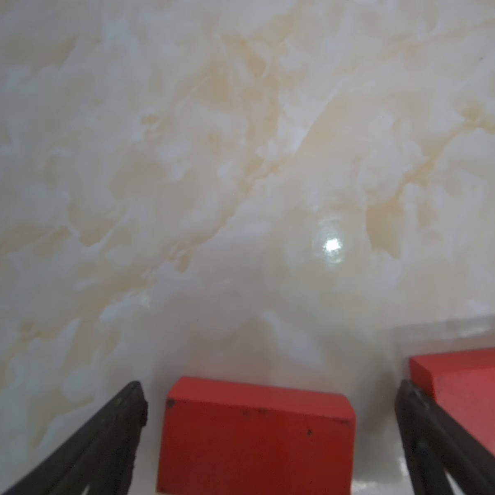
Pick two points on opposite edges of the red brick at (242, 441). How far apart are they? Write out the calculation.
Real span ≈ 6.0 cm
Edge pixels: (162, 434), (353, 452)
Span in pixels = √((353 - 162)² + (452 - 434)²) = 192 px
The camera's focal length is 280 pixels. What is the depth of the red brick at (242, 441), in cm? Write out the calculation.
Depth = focal length × real span / span in pixels = 280 × 6.0 / 192 = 8.8 cm
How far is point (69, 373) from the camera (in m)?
0.102
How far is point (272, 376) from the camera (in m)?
0.101
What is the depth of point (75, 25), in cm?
11.1
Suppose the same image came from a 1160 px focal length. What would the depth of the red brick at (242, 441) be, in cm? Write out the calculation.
Depth = focal length × real span / span in pixels = 1160 × 6.0 / 192 = 36.2 cm
